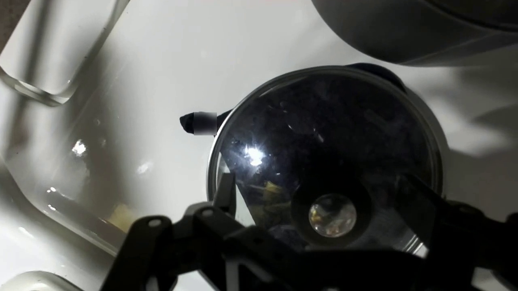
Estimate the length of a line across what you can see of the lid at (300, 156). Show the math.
Physical span ≈ 18.4 cm
Edges: (210, 155), (439, 160)
Span in pixels = √((439 − 210)² + (160 − 155)²) = 229 px
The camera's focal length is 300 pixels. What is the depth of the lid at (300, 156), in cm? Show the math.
Distance from the camera = focal length × physical span ÷ span in pixels = 300 × 18.4 ÷ 229 = 24.1 cm
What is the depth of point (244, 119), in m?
0.24
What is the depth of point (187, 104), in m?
0.25
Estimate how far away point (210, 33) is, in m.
0.24
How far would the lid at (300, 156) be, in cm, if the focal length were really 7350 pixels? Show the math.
Distance from the camera = focal length × physical span ÷ span in pixels = 7350 × 18.4 ÷ 229 = 590.6 cm
